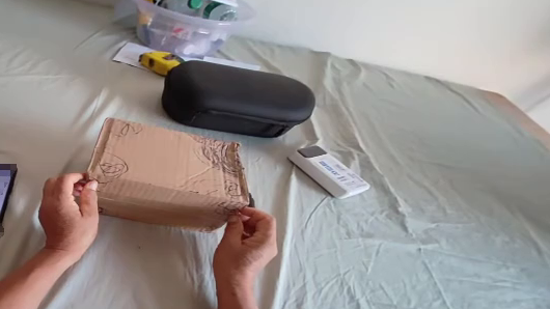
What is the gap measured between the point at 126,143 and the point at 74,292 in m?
0.262

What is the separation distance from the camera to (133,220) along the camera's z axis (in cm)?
43.4

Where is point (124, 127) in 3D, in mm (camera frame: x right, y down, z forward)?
(-187, -59, 437)

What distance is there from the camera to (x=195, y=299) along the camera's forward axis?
0.389m

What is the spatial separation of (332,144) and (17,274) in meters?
0.736

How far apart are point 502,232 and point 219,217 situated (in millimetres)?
628

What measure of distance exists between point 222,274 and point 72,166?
0.315 meters

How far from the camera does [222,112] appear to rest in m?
0.674

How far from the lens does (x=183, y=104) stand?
0.655m

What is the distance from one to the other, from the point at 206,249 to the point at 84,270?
0.183 meters

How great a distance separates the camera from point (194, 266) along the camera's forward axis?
1.413 ft

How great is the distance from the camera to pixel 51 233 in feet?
0.973

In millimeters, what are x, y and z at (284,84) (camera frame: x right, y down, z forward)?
(9, -168, 749)

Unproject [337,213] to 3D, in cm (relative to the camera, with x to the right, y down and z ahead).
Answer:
(10.5, 13.6, 67.2)

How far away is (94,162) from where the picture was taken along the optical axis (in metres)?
0.361

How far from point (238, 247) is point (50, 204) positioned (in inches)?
9.19

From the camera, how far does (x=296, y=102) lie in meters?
0.753

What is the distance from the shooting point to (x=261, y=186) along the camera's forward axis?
64.3cm
